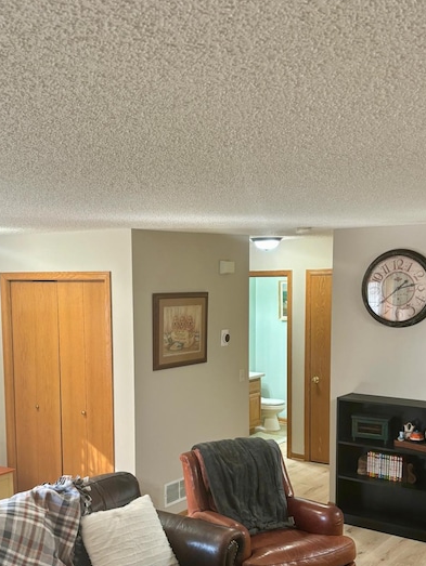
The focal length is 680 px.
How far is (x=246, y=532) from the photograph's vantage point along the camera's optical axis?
12.2 ft

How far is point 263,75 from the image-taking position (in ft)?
4.20

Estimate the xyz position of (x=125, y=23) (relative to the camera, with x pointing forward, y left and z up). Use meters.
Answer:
(1.00, 0.13, 0.37)

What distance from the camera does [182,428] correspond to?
552cm

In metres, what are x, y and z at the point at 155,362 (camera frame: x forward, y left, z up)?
(5.25, 0.45, -0.62)

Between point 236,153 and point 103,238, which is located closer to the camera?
point 236,153

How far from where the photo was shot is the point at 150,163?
7.19 ft

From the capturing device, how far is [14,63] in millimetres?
1176

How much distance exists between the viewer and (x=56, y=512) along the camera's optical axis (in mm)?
3358

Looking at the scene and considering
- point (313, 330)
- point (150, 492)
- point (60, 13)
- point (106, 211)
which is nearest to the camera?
point (60, 13)

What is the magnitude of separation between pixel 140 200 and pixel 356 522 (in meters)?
3.48

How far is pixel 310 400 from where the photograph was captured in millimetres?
7179

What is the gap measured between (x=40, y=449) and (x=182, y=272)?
1988 mm

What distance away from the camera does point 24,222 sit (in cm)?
436

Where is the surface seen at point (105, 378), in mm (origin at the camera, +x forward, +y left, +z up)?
(5232, 840, -746)

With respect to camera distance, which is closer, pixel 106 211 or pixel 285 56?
pixel 285 56

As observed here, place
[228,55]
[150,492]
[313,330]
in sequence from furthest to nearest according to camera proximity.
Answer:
1. [313,330]
2. [150,492]
3. [228,55]

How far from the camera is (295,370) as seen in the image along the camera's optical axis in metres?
7.35

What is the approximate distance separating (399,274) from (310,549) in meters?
2.38

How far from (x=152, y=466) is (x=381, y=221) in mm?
2509

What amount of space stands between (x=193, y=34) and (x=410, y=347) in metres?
4.61

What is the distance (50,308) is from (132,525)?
101 inches
